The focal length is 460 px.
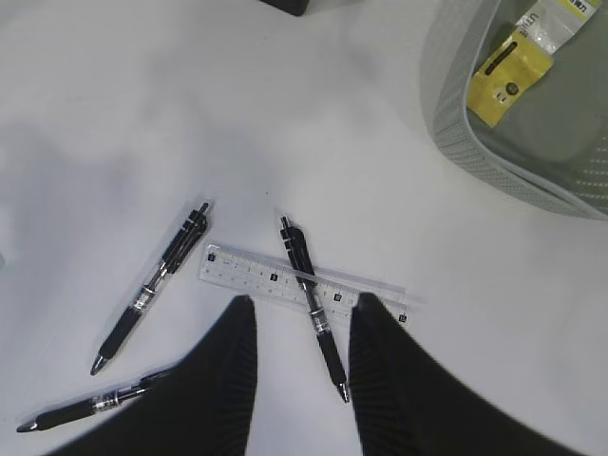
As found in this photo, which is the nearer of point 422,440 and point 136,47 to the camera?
point 422,440

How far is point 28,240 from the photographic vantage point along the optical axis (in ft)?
1.13

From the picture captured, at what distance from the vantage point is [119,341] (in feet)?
1.11

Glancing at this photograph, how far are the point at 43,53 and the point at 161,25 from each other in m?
0.09

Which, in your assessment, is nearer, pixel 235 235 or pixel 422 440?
pixel 422 440

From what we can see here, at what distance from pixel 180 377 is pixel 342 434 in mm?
315

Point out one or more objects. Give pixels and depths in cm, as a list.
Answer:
- ruler [304, 288]: 35.0 cm

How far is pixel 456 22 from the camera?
1.221 ft

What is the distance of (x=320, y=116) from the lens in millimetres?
363

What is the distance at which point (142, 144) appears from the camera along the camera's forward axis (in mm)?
353

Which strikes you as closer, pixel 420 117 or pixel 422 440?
pixel 422 440

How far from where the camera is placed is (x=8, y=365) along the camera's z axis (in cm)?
34.1

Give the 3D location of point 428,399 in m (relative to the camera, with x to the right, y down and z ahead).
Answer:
(0.019, 0.030, 0.074)

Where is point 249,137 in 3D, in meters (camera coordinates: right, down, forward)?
(-0.044, -0.056, 0.359)

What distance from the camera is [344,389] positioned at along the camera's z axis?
35.2 cm

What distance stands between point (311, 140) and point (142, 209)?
0.452 feet

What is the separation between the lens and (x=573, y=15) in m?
0.36

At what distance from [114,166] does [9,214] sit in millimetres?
82
